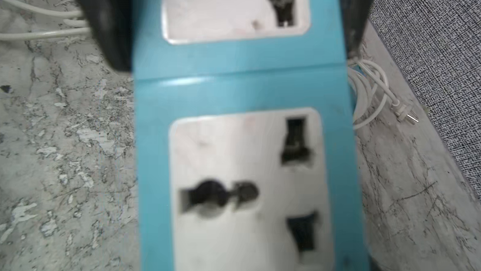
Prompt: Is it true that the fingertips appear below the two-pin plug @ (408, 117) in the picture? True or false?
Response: true

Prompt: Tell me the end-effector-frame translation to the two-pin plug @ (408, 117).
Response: right by 287 millimetres; down by 118 millimetres; forward by 313 millimetres

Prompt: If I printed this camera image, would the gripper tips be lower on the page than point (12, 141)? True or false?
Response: true

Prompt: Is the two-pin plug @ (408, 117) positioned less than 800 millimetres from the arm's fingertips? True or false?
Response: true

